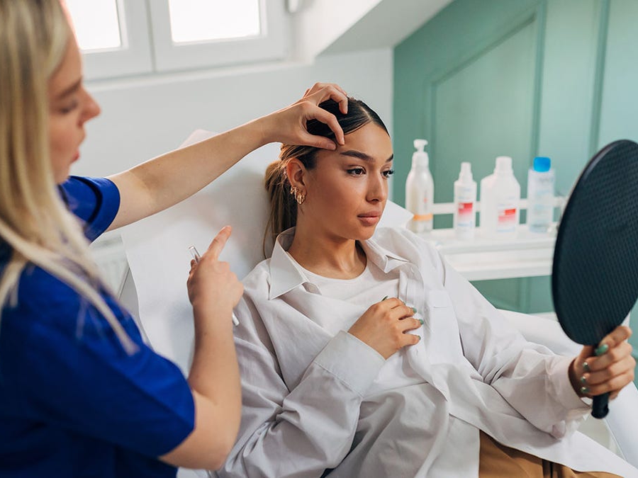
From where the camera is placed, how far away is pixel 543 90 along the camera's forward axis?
7.07 ft

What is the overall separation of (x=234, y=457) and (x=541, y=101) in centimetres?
158

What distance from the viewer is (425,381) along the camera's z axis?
1.15 metres

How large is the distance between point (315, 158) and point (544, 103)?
1.18 metres

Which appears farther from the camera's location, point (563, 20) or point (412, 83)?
point (412, 83)

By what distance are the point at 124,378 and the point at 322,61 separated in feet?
6.29

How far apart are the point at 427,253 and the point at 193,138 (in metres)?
0.52

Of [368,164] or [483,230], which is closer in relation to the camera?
[368,164]

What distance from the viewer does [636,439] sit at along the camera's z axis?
3.87ft

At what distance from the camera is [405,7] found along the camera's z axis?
223 centimetres

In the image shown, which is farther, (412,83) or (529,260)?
(412,83)

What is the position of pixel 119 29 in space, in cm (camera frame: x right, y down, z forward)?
(-63, -67, 226)

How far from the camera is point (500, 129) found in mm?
2314

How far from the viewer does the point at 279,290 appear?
119 centimetres

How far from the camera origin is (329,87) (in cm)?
123

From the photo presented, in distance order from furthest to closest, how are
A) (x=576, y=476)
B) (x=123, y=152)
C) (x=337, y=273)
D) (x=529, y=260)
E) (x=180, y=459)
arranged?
1. (x=123, y=152)
2. (x=529, y=260)
3. (x=337, y=273)
4. (x=576, y=476)
5. (x=180, y=459)

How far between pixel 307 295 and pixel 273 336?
94 mm

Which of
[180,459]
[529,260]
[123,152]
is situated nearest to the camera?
[180,459]

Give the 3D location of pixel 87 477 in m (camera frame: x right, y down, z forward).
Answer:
(-0.24, 0.25, 0.75)

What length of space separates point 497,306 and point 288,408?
1611 millimetres

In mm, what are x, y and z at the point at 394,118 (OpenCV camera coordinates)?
(286, -456, 2624)

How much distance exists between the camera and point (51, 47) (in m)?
0.61

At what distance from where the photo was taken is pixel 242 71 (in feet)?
7.69
